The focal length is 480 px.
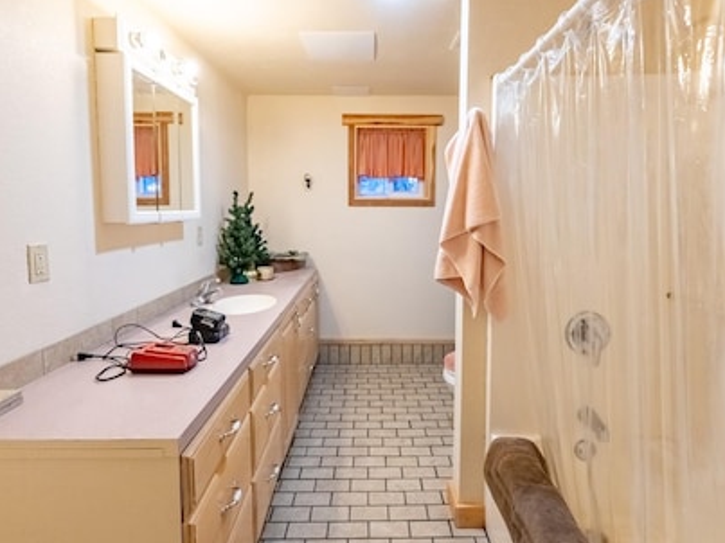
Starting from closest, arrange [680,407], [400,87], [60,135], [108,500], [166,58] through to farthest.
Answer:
[680,407], [108,500], [60,135], [166,58], [400,87]

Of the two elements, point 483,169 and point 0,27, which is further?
point 483,169

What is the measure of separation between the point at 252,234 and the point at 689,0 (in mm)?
2953

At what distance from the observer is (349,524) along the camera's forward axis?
2.13m

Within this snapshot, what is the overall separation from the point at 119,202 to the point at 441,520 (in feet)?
6.12

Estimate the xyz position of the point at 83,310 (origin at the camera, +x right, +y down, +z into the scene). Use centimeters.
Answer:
(-96, 13, 170)

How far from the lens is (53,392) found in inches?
53.4

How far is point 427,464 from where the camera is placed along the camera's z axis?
260 cm

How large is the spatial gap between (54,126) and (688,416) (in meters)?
1.85

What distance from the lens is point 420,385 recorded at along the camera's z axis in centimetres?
372

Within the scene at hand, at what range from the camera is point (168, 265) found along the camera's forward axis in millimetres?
2434

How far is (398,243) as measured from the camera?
4109mm

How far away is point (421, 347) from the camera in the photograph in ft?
13.8

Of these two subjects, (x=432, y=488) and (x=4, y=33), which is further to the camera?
(x=432, y=488)

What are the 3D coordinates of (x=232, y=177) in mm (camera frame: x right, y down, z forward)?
(-974, -724, 3592)

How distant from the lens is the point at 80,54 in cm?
163

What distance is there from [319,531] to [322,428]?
0.95 meters

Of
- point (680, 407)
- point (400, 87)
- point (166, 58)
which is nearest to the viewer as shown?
point (680, 407)

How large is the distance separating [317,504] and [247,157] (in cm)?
277

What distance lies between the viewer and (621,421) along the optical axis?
1188 millimetres

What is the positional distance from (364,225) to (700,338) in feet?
10.7

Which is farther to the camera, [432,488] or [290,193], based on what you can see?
[290,193]

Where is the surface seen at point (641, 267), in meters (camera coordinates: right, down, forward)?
(0.62, -0.01, 1.06)
